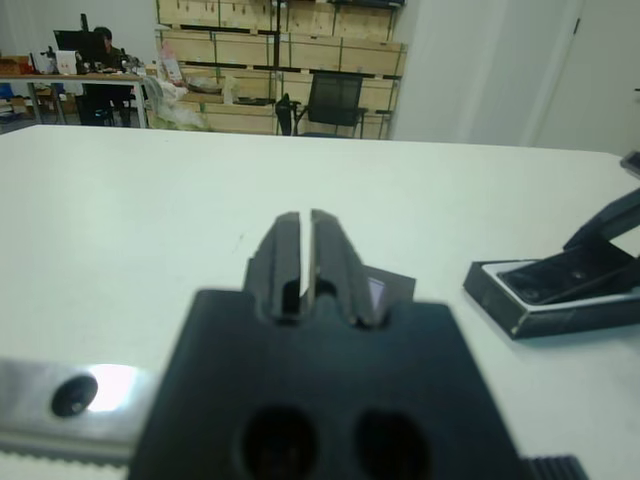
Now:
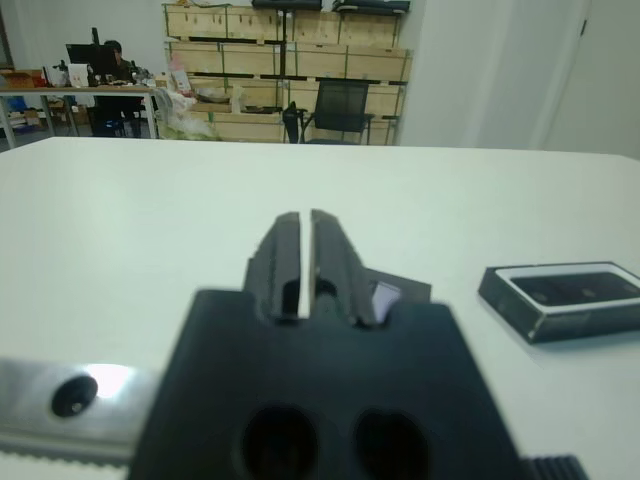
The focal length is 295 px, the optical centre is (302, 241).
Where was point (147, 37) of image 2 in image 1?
[137, 24]
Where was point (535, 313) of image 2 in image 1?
[519, 310]
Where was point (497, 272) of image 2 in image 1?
[484, 267]
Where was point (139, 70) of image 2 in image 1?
[129, 58]
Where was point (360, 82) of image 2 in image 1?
[354, 75]
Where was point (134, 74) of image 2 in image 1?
[124, 62]
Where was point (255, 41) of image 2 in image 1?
[248, 31]
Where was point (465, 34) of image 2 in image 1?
[460, 29]
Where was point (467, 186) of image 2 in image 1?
[457, 181]
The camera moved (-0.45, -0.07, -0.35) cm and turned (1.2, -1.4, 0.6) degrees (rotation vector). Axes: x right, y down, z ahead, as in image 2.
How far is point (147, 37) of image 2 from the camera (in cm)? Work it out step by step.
Match in image 1: (137, 24)
Lens distortion: small
Corrected for the turn = (137, 24) rotated by (-1.2, 1.4, -0.6) degrees = (147, 38)
Disparity in y = 38 - 37 = 1 px, too small to triangulate
Depth by eye ≈ 298.8 cm
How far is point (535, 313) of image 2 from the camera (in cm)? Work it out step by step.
Match in image 1: (519, 310)
Lens distortion: small
Corrected for the turn = (519, 310) rotated by (-1.2, 1.4, -0.6) degrees = (532, 316)
Disparity in x = 532 - 535 = -3 px, too small to triangulate
Depth by eye ≈ 15.6 cm
